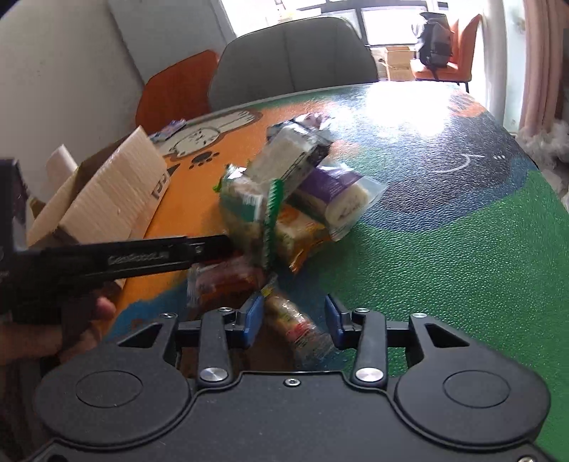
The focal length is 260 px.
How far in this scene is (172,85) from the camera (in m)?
0.86

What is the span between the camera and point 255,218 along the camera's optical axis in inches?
6.78

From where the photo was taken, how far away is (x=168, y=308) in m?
0.21

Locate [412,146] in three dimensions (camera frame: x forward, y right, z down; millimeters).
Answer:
(273, 139, -103)

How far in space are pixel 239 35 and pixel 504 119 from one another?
5.693 feet

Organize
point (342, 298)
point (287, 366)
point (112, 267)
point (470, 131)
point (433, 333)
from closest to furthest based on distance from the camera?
point (433, 333)
point (112, 267)
point (287, 366)
point (342, 298)
point (470, 131)

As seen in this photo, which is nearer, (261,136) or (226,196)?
(226,196)

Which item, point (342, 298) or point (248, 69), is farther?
point (248, 69)

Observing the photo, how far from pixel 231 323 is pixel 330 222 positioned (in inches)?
4.83

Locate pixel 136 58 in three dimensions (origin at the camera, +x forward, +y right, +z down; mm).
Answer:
(855, -718, -811)

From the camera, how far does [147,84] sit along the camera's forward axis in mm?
873

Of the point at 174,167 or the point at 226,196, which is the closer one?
the point at 226,196

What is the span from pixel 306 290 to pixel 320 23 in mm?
710

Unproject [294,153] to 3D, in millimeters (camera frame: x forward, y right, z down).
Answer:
(207, 1, -66)

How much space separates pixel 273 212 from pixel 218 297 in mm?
78

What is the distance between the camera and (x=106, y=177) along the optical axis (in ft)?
0.75

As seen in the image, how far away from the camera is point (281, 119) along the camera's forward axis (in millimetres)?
416

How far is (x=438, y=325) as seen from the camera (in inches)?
3.00

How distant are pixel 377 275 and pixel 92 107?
1188 mm

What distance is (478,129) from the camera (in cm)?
26.8

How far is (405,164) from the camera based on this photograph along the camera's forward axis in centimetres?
25.4

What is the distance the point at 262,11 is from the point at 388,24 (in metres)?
2.13

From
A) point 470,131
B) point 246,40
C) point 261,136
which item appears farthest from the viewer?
point 246,40
